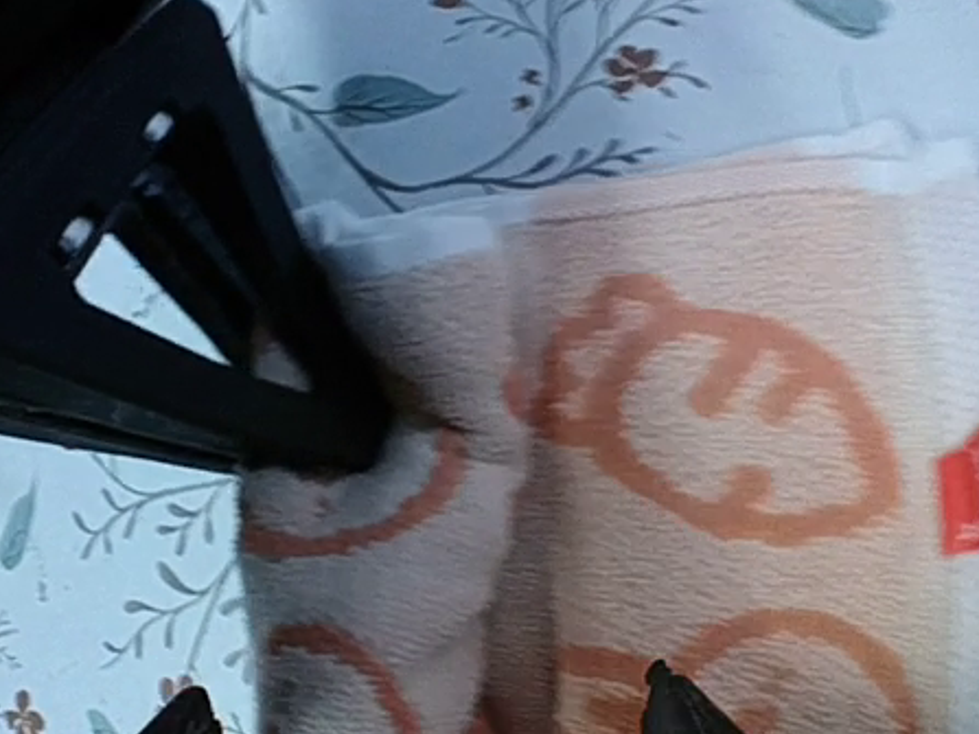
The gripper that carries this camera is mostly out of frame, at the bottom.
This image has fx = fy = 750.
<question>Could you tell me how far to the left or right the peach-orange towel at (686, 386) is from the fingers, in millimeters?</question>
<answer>right by 41</answer>
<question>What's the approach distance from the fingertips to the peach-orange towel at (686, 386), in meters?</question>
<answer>0.039</answer>
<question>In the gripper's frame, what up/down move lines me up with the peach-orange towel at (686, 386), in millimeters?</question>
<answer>up by 31</answer>
